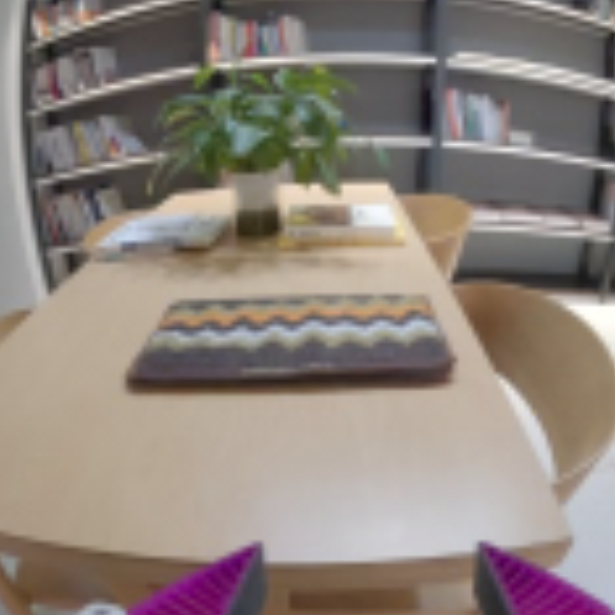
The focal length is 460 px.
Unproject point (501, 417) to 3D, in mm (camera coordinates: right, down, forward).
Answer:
(179, 99, 390)

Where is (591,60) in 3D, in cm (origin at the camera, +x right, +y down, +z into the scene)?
(150.3, -147.6, 193.1)

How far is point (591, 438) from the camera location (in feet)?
1.491

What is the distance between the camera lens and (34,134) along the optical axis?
2.098 metres

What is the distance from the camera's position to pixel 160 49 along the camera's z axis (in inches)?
82.31

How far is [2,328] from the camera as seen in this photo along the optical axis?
73.8 centimetres

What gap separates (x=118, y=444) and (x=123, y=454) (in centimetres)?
1.7

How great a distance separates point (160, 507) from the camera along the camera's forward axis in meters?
0.320

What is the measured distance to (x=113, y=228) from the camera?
3.977 ft

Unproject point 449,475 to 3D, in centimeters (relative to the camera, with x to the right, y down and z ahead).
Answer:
(11.1, 13.1, 33.3)

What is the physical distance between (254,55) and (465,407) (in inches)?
84.02

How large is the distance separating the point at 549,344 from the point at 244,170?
635mm

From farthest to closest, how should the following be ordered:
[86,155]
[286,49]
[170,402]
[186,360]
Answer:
[86,155] → [286,49] → [186,360] → [170,402]

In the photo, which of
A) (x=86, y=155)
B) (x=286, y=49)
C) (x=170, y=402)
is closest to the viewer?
(x=170, y=402)

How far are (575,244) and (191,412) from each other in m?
2.738

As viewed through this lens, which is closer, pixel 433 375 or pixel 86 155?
pixel 433 375

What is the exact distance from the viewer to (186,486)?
340 mm

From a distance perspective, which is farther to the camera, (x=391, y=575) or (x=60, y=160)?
(x=60, y=160)

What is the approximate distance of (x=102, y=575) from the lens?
28.9 centimetres

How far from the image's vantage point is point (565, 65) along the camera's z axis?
197.4 centimetres

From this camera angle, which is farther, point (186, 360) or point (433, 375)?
point (186, 360)

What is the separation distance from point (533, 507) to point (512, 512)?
20 millimetres

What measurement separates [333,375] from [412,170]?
7.134ft
